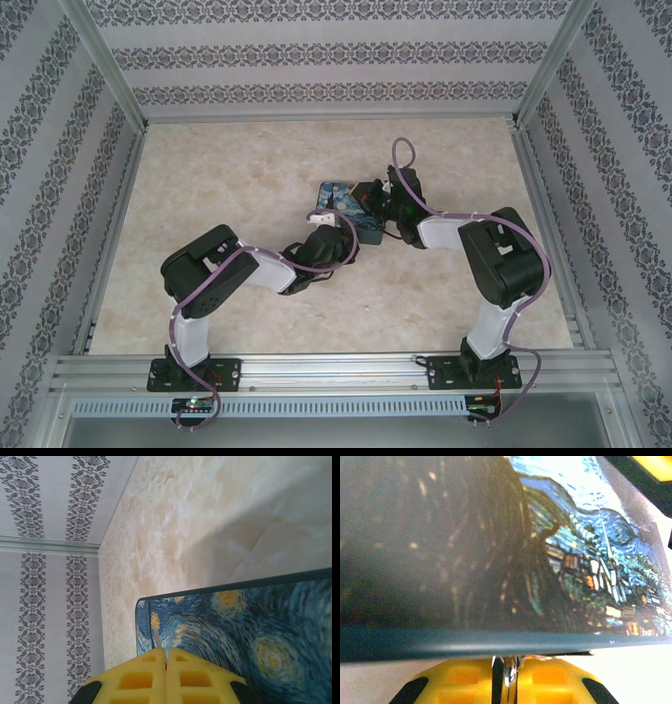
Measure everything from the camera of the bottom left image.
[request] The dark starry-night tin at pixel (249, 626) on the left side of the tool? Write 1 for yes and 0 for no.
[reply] 0
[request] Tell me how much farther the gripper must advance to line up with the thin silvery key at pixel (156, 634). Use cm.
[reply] Roughly 3.6 centimetres.
